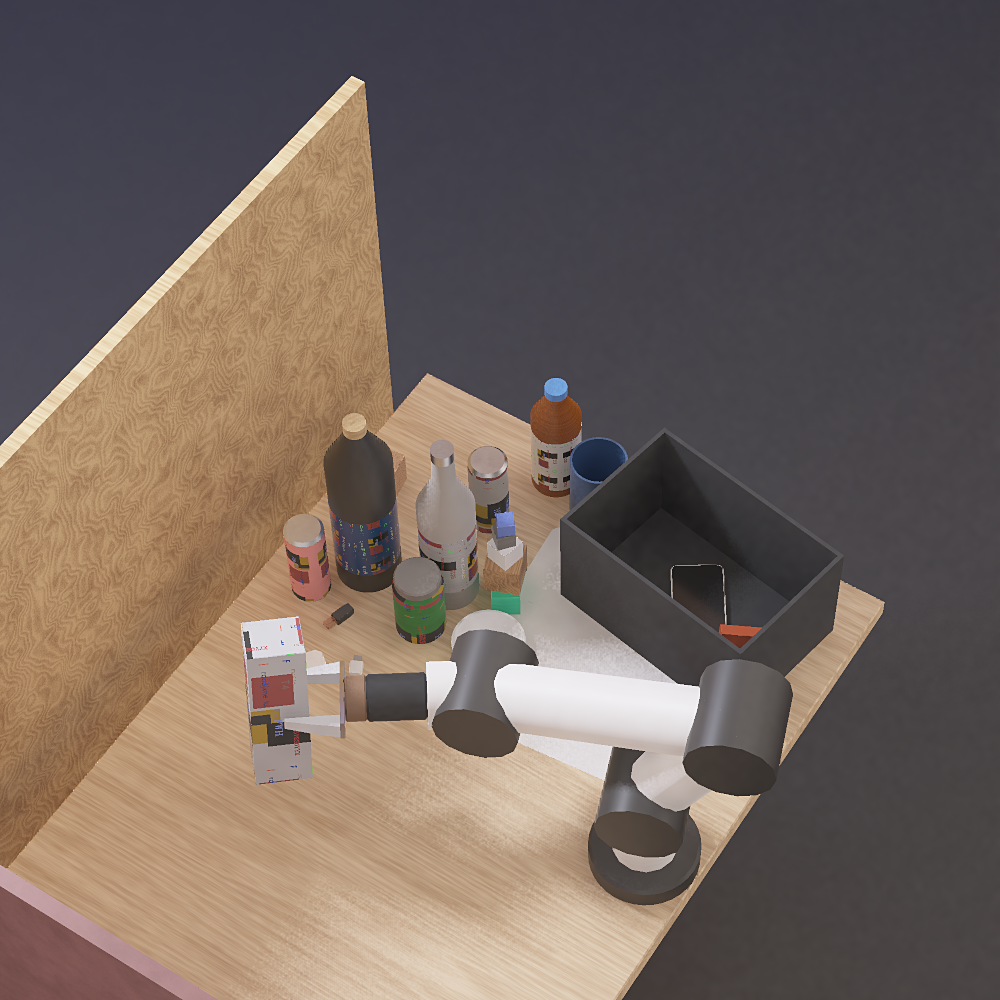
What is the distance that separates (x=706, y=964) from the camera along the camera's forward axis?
12.749ft

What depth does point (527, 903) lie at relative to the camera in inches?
125.10

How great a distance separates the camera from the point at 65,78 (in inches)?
197.36

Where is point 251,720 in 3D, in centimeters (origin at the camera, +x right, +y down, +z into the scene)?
(-29.3, 26.0, 307.3)

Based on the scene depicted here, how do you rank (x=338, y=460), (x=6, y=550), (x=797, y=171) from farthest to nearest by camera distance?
(x=797, y=171)
(x=338, y=460)
(x=6, y=550)

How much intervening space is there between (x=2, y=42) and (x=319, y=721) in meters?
2.436

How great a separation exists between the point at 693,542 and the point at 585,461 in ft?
0.593

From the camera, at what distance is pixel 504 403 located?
14.834 feet

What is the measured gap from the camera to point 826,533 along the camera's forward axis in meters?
4.345

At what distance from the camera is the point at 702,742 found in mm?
2864

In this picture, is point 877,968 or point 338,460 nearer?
point 338,460

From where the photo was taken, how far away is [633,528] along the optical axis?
11.447 feet

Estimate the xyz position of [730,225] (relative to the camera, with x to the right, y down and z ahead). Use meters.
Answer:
(0.421, -0.501, 4.754)

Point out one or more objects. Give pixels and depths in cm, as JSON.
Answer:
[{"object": "bottle", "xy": [554, 438], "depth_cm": 343.2}, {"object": "box", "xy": [276, 699], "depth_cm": 306.1}]

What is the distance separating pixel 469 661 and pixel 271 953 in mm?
433

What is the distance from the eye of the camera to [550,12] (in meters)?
5.092

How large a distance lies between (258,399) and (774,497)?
1.251 m

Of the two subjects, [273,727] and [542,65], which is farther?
[542,65]
